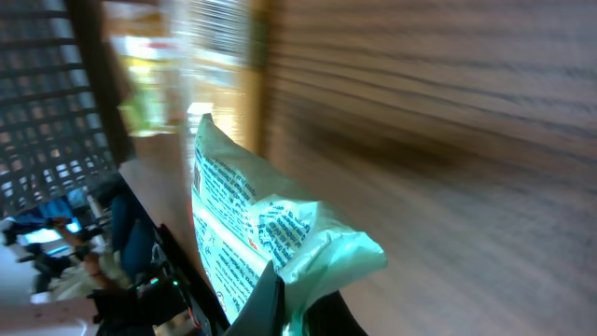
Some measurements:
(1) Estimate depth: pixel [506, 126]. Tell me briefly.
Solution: 9.6 cm.
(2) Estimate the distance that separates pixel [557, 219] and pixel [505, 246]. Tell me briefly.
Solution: About 2.1 cm apart.
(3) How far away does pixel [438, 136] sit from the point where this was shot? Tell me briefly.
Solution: Close to 11.5 cm.
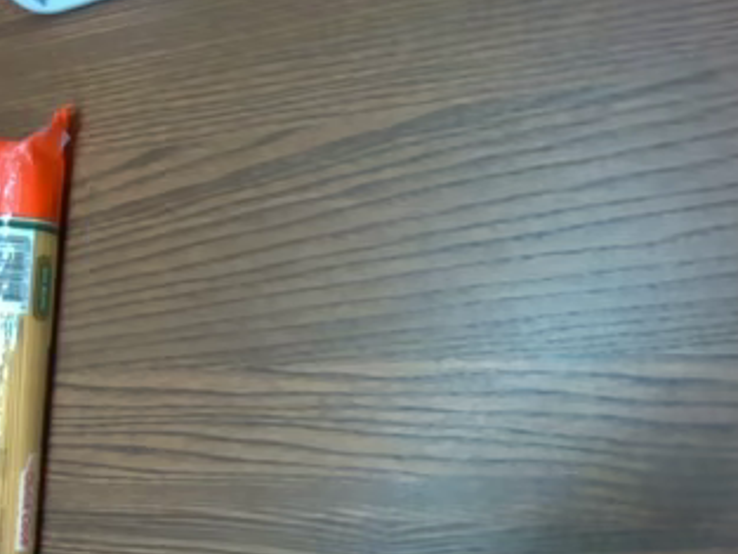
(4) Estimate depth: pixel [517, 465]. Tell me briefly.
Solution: 33.8 cm.
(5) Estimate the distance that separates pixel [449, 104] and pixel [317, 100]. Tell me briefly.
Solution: About 6.7 cm apart.
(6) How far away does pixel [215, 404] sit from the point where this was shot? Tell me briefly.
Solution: Close to 38.0 cm.
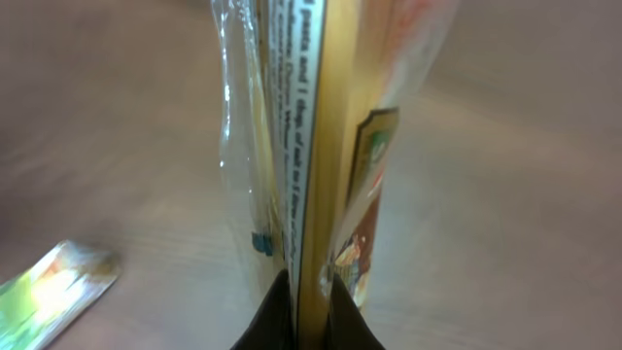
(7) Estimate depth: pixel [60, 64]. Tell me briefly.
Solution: 38.0 cm.
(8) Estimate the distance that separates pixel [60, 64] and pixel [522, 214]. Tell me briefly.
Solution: About 57.4 cm apart.
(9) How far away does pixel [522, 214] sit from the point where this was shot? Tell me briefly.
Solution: Close to 35.5 cm.
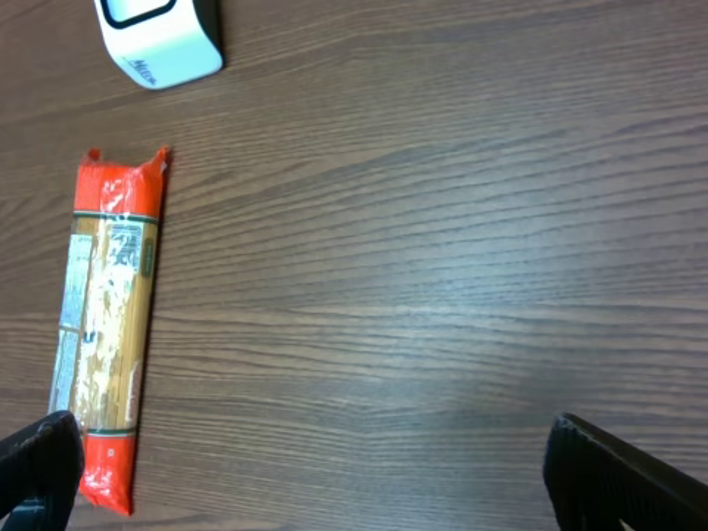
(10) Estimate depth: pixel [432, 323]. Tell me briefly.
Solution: 35.1 cm.
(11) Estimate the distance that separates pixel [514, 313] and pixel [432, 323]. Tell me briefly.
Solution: About 5.5 cm apart.
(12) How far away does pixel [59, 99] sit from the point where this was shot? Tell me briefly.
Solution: Close to 47.1 cm.
